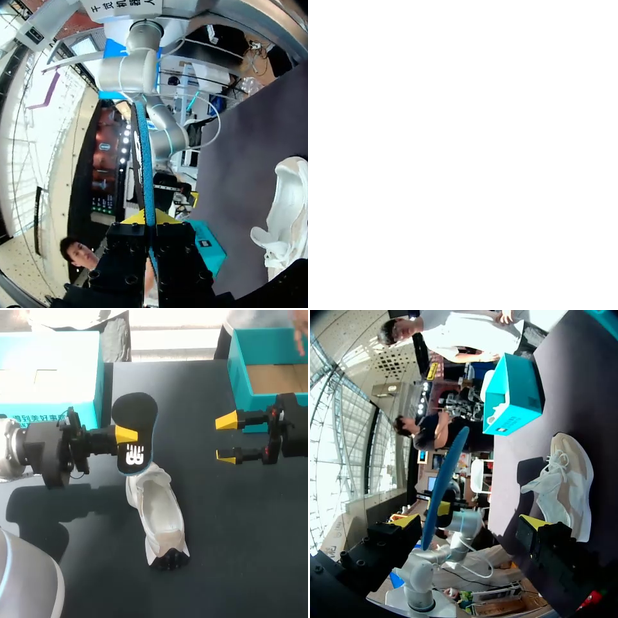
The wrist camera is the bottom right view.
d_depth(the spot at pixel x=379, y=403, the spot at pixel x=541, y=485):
200.3 in.
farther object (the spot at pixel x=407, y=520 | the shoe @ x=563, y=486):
The shoe @ x=563, y=486.
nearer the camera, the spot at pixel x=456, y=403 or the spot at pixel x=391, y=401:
The spot at pixel x=456, y=403.
